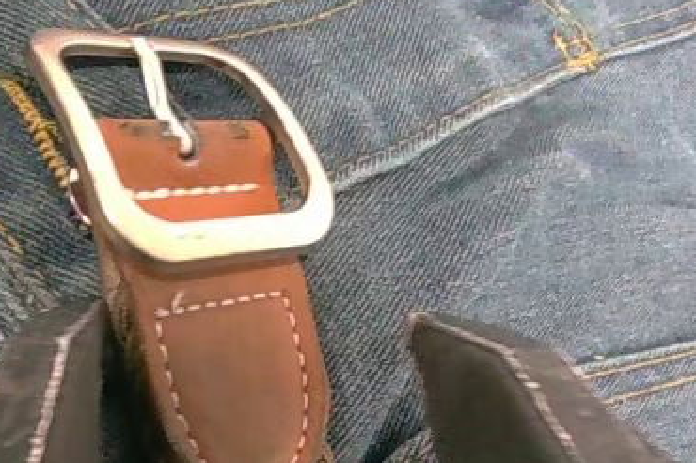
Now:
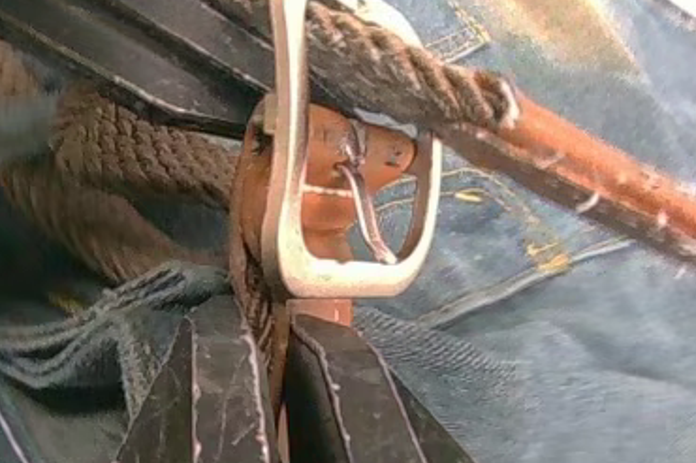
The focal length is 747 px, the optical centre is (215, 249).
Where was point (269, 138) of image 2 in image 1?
moved
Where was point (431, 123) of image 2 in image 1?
moved
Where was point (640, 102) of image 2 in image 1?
out of view
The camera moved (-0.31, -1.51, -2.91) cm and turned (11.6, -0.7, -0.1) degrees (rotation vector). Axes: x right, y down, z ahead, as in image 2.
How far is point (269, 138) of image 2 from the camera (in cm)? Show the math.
In image 1: it moved, so can't triangulate
Estimated depth ≈ 9.8 cm
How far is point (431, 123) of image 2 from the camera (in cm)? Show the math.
In image 1: it moved, so can't triangulate
Estimated depth ≈ 8.8 cm
